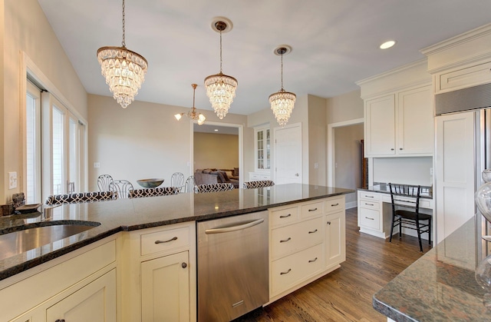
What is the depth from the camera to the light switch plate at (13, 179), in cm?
146.5
